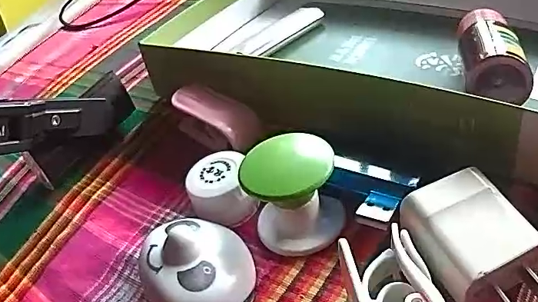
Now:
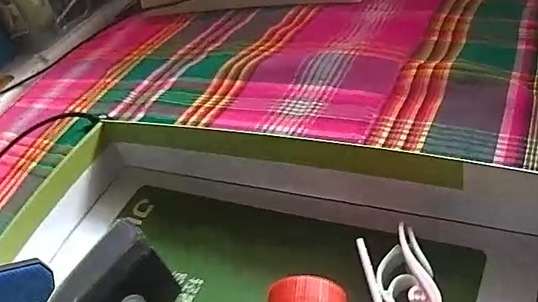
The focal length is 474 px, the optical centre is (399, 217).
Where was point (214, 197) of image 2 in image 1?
[375, 8]
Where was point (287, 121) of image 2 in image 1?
out of view
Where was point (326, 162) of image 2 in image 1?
out of view
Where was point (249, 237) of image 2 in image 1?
[410, 23]
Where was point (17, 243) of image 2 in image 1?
[210, 10]
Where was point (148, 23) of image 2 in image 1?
out of view
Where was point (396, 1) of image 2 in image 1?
out of view
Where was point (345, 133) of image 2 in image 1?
out of view
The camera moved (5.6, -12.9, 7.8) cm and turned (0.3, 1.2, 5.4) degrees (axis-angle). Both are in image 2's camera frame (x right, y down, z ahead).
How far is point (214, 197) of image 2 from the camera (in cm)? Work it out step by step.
In image 1: (375, 8)
Lens distortion: too large to triangulate
Depth by eye: about 22.5 cm
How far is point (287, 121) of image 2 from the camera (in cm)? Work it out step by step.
In image 1: out of view, so can't triangulate
Depth by eye: about 26.1 cm
